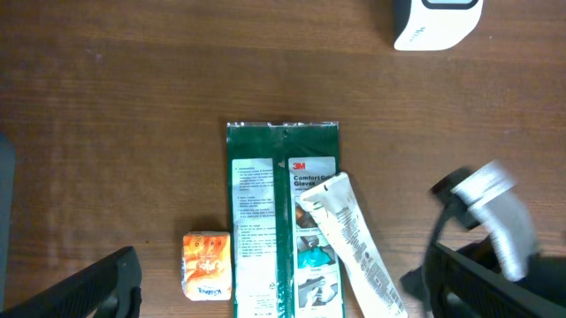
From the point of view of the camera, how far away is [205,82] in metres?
0.362

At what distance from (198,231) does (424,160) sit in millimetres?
309

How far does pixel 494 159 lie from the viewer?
1.313 feet

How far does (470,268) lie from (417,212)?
0.334m

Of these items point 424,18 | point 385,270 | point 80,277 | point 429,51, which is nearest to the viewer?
point 80,277

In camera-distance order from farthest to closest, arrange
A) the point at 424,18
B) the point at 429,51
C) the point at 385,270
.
the point at 429,51 > the point at 385,270 > the point at 424,18

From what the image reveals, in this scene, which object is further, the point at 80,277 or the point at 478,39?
the point at 478,39

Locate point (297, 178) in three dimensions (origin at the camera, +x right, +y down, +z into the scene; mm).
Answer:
(17, 24, 358)

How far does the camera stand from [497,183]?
0.203 meters

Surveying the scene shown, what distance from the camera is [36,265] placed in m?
0.329

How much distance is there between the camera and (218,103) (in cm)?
36.2

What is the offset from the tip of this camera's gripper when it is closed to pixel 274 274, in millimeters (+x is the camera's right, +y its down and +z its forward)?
(-10, 104, 248)

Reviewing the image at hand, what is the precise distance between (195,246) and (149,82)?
207 millimetres

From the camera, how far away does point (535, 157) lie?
407 mm

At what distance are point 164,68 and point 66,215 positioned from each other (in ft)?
0.692

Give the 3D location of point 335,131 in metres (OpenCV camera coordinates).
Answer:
(0.067, -0.037, 0.375)

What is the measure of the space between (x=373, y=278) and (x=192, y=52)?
1.205 feet

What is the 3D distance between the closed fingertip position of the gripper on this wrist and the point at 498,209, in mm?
183

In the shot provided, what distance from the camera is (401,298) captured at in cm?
37.4

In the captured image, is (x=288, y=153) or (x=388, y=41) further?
(x=388, y=41)

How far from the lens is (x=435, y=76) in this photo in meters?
0.397

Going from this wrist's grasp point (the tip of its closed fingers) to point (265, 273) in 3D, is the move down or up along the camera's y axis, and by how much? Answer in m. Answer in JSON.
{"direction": "down", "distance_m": 0.102}

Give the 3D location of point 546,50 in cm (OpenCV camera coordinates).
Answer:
(38.7, -16.1, 41.9)

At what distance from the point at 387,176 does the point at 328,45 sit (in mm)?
191

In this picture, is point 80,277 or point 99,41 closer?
point 80,277

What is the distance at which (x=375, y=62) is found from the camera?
388mm

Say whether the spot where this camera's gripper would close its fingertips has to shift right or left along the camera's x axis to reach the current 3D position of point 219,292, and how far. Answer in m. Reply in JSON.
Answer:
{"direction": "left", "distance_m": 0.072}
